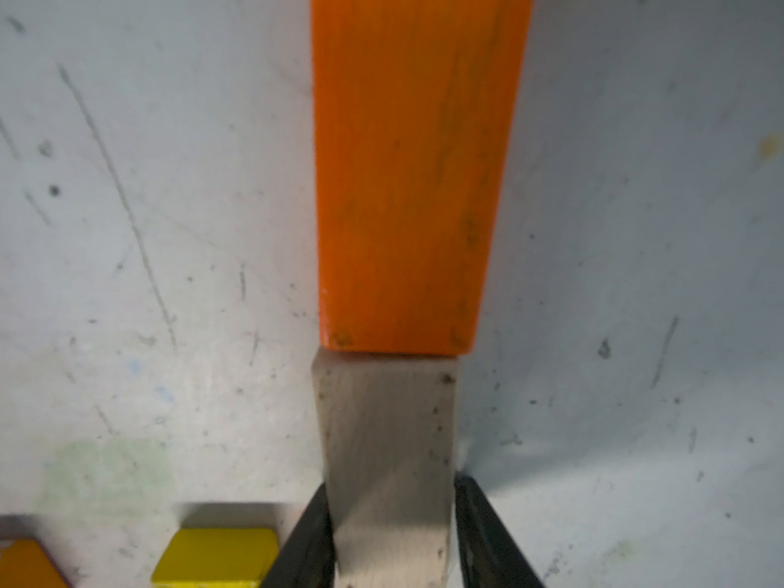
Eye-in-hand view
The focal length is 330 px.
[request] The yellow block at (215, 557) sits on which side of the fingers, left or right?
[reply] Left
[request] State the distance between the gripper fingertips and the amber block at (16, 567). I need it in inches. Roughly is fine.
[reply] 4 inches
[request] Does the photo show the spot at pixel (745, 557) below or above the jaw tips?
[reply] Below
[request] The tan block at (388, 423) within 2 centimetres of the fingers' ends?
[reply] No
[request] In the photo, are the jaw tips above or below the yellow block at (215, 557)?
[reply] Above
